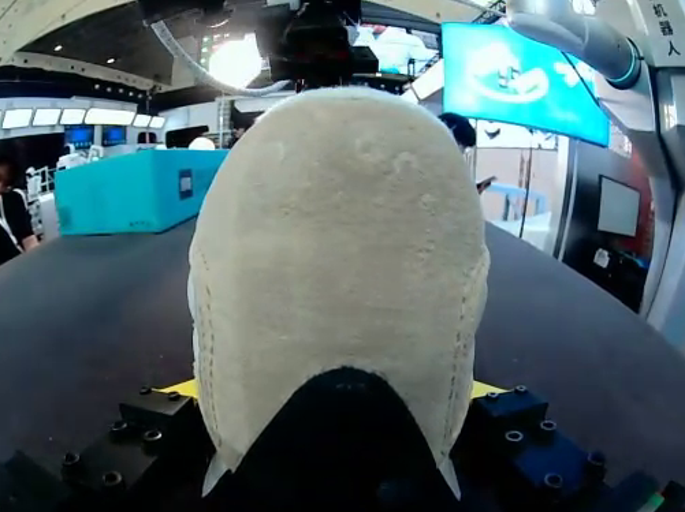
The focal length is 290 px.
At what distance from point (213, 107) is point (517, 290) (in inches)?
245.97

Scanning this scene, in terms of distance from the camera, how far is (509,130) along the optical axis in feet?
10.664

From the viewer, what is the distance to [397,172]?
0.053 m

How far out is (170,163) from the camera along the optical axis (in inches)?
16.39

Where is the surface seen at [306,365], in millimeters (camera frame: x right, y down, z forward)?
(-7, 21, 53)

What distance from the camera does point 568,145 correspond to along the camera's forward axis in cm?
130.9

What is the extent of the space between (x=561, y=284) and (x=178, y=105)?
21.860 ft

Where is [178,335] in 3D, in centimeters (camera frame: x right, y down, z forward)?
(-11.2, 5.4, 17.0)

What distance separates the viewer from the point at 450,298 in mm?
56

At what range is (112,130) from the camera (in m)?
4.158

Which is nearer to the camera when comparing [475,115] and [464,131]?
[464,131]

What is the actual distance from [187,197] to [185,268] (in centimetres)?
27.8

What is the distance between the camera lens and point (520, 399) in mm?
69

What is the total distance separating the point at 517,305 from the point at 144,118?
22.408 feet

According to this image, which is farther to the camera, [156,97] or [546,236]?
[156,97]

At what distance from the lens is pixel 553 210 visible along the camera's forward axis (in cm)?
155.7

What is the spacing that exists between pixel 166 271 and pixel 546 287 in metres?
0.427

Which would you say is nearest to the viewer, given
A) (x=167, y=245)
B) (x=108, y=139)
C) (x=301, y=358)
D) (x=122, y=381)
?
(x=301, y=358)

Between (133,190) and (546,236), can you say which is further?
(546,236)

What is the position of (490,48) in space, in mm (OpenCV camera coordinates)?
(850, -1197, 1177)

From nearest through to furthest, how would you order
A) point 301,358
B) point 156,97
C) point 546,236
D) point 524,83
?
1. point 301,358
2. point 524,83
3. point 546,236
4. point 156,97

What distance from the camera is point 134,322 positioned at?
0.575ft

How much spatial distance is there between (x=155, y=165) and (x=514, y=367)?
0.511m
